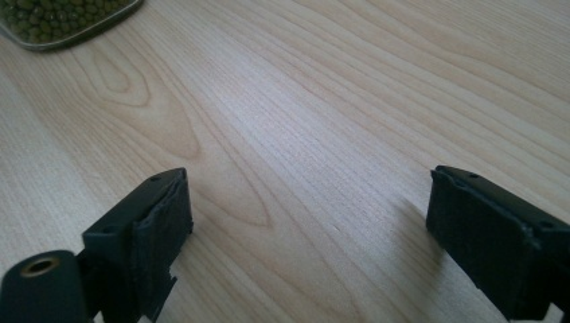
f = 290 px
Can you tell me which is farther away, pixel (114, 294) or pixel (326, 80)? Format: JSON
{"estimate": "pixel (326, 80)"}

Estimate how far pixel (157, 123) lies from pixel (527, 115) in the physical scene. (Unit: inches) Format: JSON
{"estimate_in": 7.7}

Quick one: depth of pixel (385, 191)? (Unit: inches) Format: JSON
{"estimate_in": 5.3}

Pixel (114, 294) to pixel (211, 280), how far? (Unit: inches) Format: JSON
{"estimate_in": 2.2}

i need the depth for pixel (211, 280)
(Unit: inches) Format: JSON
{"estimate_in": 4.6}

